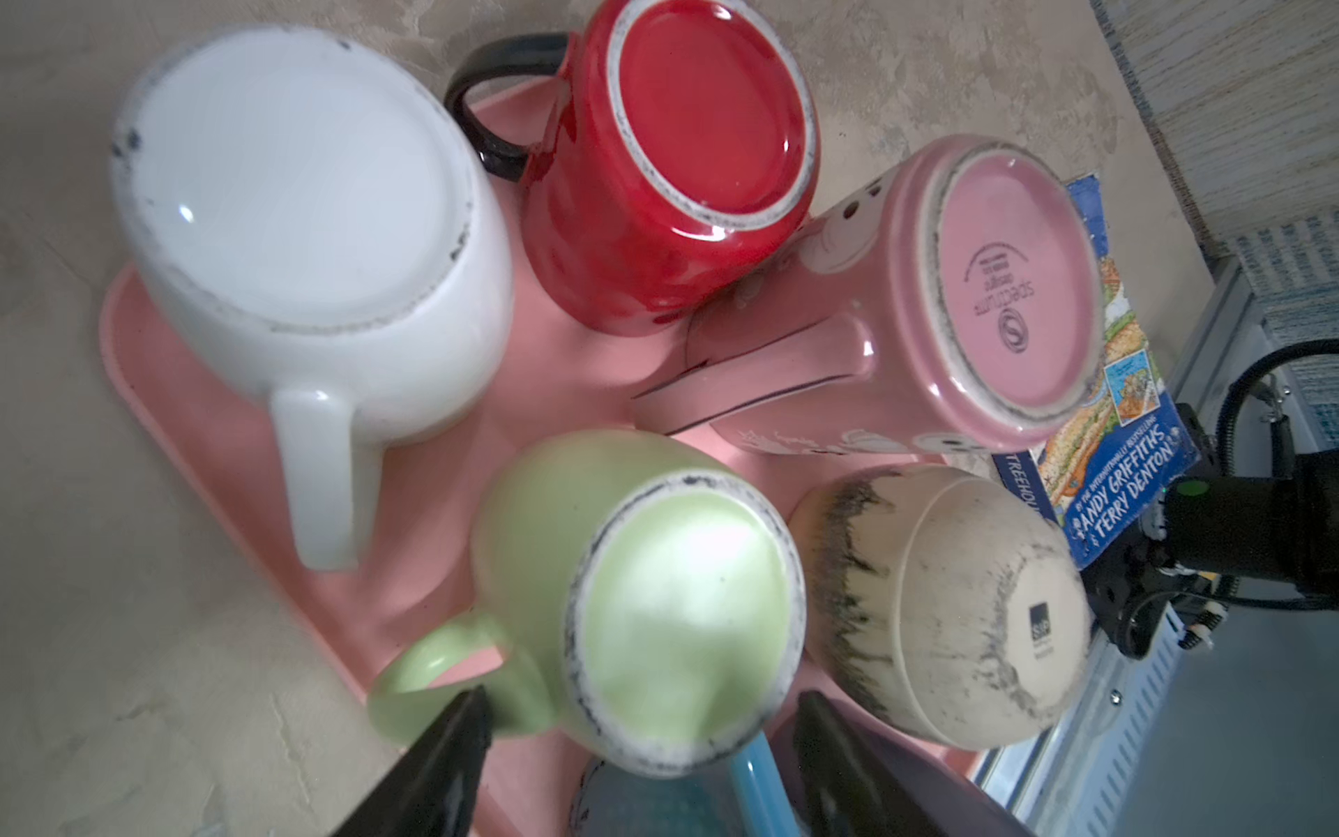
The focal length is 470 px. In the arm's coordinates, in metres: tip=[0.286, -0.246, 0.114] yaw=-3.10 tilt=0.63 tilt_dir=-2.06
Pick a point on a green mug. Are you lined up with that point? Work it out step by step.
Green mug: at (639, 612)
Where the gripper would land if it went straight down: (638, 674)
Offset right in the picture ≈ -0.001 m
Offset up in the picture ≈ 0.012 m
Picture right, in the arm's axes = (cos(yaw), sin(yaw)) = (cos(-3.10), sin(-3.10)) = (-0.999, -0.042)
Picture up, in the arm's axes = (-sin(yaw), cos(yaw)) = (0.042, -0.999)
Move = offset right × picture right + offset up × picture up = -0.001 × (-0.999, -0.042) + 0.012 × (0.042, -0.999) = (0.002, -0.012) m
New position = tip + move = (0.286, -0.246) + (0.002, -0.012) = (0.288, -0.258) m
Length of the move = √(0.002² + (-0.012)²) = 0.012 m
Lined up (within 0.02 m)? 0.012 < 0.02, so yes
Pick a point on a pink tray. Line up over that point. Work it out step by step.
Pink tray: at (574, 370)
Where the gripper would land if it went straight down: (638, 674)
Offset right in the picture ≈ 0.009 m, ignoring height (the point only appears left of the landing spot because of the viewpoint)
Offset up in the picture ≈ 0.072 m
Picture right, in the arm's axes = (cos(yaw), sin(yaw)) = (cos(-3.10), sin(-3.10)) = (-0.999, -0.042)
Picture up, in the arm's axes = (-sin(yaw), cos(yaw)) = (0.042, -0.999)
Move = offset right × picture right + offset up × picture up = 0.009 × (-0.999, -0.042) + 0.072 × (0.042, -0.999) = (-0.006, -0.072) m
New position = tip + move = (0.286, -0.246) + (-0.006, -0.072) = (0.280, -0.318) m
Length of the move = √((-0.006)² + (-0.072)²) = 0.072 m
Already lined up (within 0.02 m)? 0.072 ≥ 0.02, so no
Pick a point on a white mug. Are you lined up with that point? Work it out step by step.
White mug: at (309, 210)
Where the gripper would land if it went straight down: (638, 674)
Offset right in the picture ≈ -0.059 m
Offset up in the picture ≈ 0.081 m
Picture right, in the arm's axes = (cos(yaw), sin(yaw)) = (cos(-3.10), sin(-3.10)) = (-0.999, -0.042)
Picture up, in the arm's axes = (-sin(yaw), cos(yaw)) = (0.042, -0.999)
Move = offset right × picture right + offset up × picture up = -0.059 × (-0.999, -0.042) + 0.081 × (0.042, -0.999) = (0.062, -0.078) m
New position = tip + move = (0.286, -0.246) + (0.062, -0.078) = (0.348, -0.324) m
Length of the move = √(0.062² + (-0.078)²) = 0.100 m
Lined up (within 0.02 m)? 0.100 ≥ 0.02, so no
